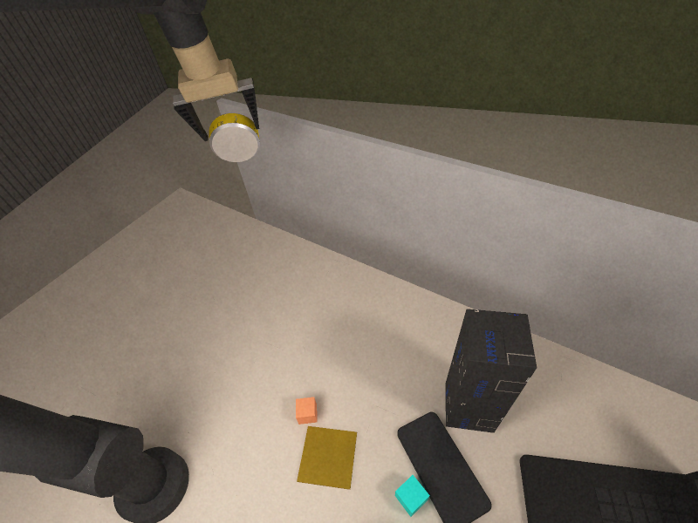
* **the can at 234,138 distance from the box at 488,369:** 0.535m
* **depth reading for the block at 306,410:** 0.599m
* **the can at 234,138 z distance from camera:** 0.656m
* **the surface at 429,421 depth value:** 0.596m
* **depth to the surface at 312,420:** 0.608m
